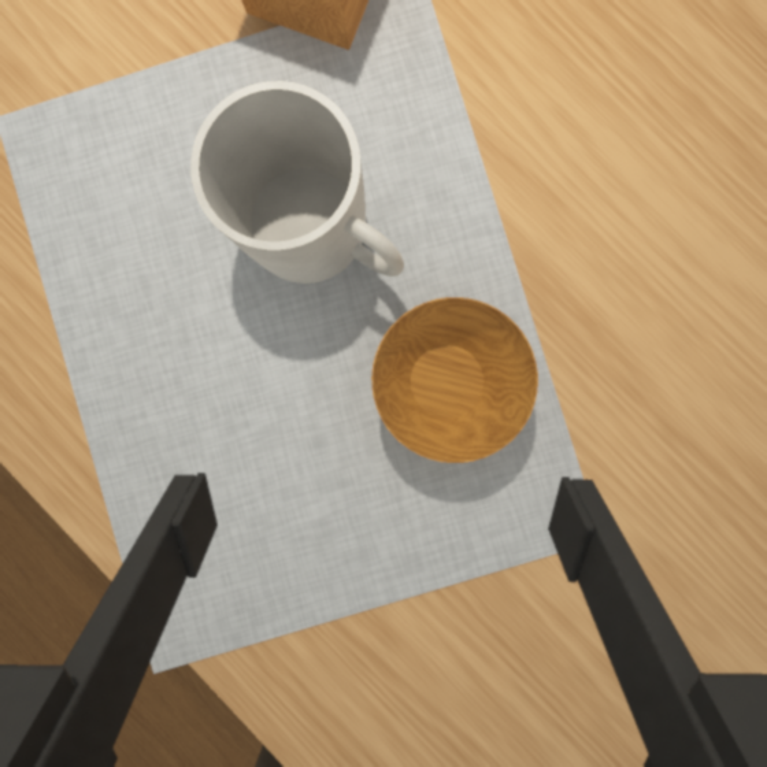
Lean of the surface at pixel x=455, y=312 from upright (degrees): 28
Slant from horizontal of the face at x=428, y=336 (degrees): 52
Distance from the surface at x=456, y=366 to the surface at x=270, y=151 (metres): 0.190
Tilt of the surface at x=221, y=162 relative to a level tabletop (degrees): 89
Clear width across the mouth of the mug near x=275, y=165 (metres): 0.083
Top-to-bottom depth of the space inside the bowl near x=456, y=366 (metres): 0.042
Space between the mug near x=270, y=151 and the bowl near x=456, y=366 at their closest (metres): 0.023
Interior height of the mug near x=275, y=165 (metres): 0.082
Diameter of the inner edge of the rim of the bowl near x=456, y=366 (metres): 0.101
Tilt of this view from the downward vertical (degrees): 2
